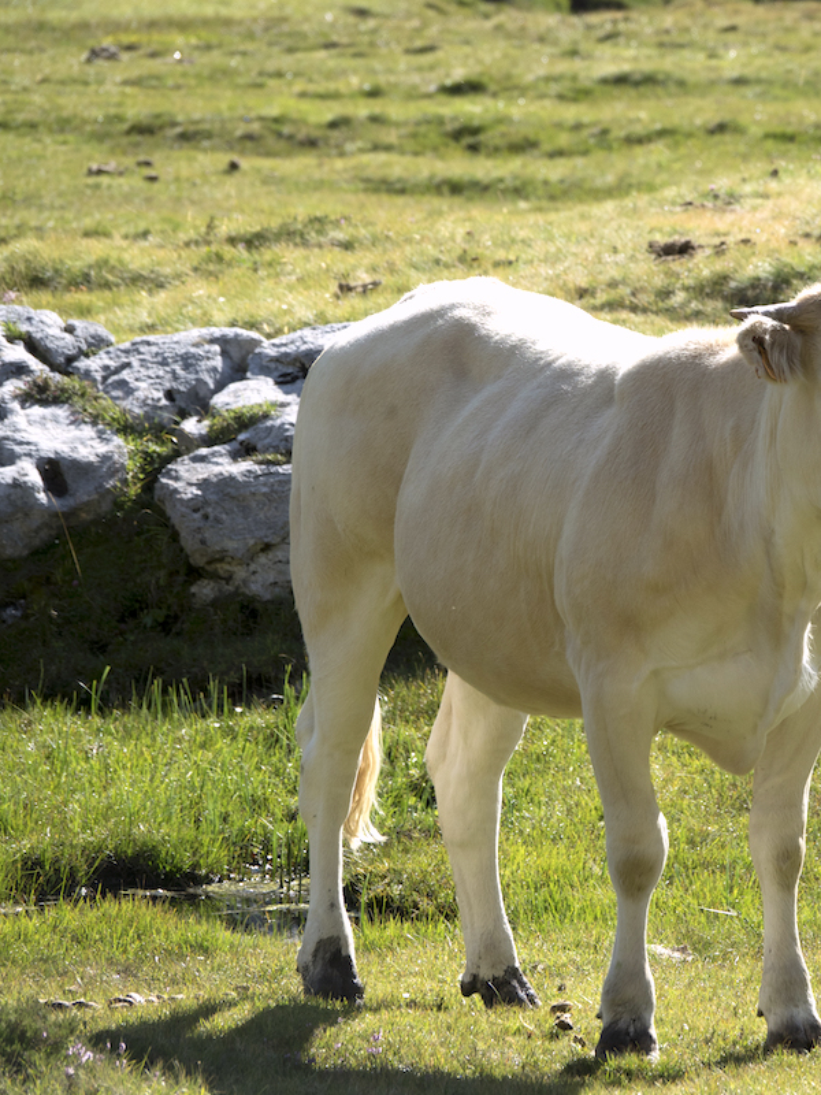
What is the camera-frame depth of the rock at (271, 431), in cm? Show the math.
Edges: (236, 438), (293, 438)
Physical span parallel to the image plane ≈ 14.5 cm
Apparent span = 293 − 236 = 57 px
Focal length ≈ 12100 px
Depth = focal length × physical span / apparent span = 12100 × 14.5 / 57 = 3078.1 cm
